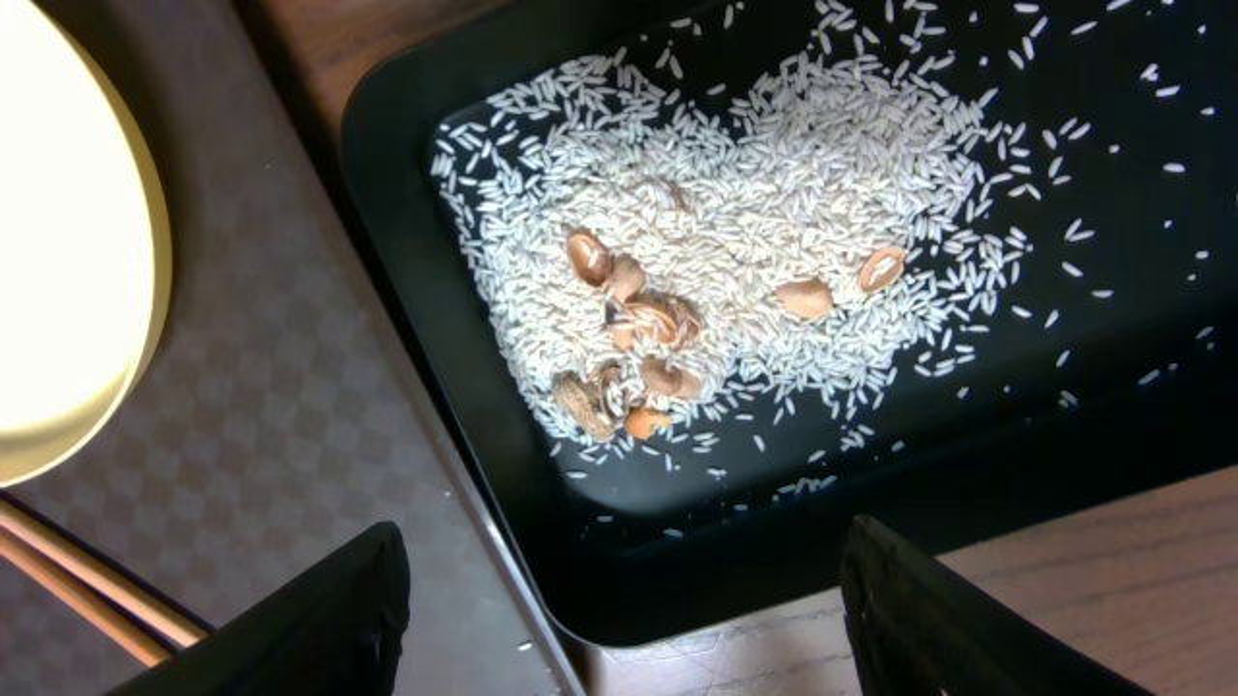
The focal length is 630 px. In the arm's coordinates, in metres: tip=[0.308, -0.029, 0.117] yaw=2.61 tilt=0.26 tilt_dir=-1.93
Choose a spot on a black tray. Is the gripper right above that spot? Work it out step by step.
Black tray: at (1012, 461)
Spot straight below the gripper: (630, 384)
Offset right in the image ≈ 0.128 m
Offset up in the image ≈ -0.023 m
Image right, in the arm's axes = (cos(yaw), sin(yaw)) = (cos(2.61), sin(2.61)) = (-0.862, 0.507)
Image up, in the arm's axes = (-sin(yaw), cos(yaw)) = (-0.507, -0.862)
Move = offset right × image right + offset up × image up = 0.128 × (-0.862, 0.507) + (-0.023) × (-0.507, -0.862) = (-0.099, 0.085) m
Target = tip + move = (0.308, -0.029) + (-0.099, 0.085) = (0.209, 0.056) m
Length of the move = √((-0.099)² + 0.085²) = 0.130 m
Lined up (within 0.02 m)? 0.130 ≥ 0.02, so no
